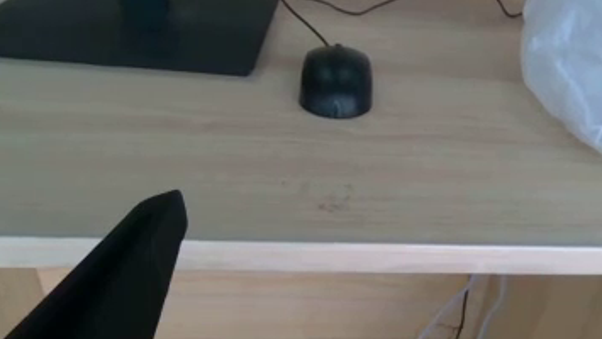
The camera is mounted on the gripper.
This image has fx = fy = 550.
* **width (the black mouse):** 5 cm
* **the black mouse camera distance:** 38 cm
